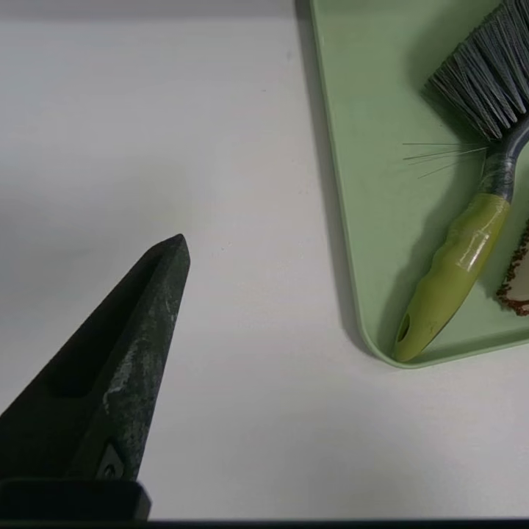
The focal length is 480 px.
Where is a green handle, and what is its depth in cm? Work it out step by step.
Location: (442, 289)
Edges: (402, 361), (495, 194)
Span in pixels = sqrt((495 - 402)^2 + (361 - 194)^2) = 191 px
True span ≈ 11.6 cm
Depth = focal length * true span / span in pixels = 480 * 11.6 / 191 = 29.2 cm
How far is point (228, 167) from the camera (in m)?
0.278
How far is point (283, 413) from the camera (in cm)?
27.8
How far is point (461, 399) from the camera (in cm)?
31.0
